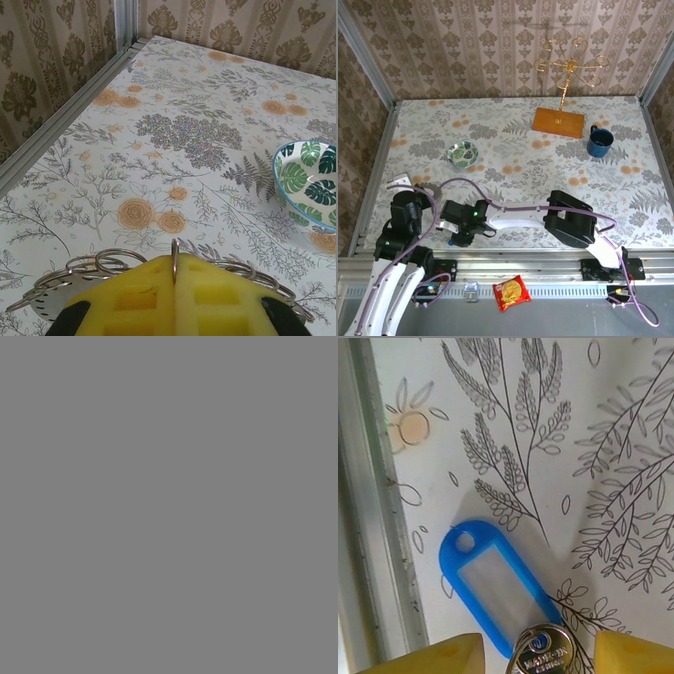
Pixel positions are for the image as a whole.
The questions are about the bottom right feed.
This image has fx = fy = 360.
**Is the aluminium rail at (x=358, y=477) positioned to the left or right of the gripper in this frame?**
Left.

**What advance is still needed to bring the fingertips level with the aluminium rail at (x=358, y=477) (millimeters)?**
42 mm.

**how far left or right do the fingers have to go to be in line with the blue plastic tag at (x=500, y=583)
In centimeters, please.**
Left: 1.2 cm.

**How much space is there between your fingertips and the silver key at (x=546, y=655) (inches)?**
0.6 in.

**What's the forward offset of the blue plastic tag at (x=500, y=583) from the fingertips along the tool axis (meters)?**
0.022 m.

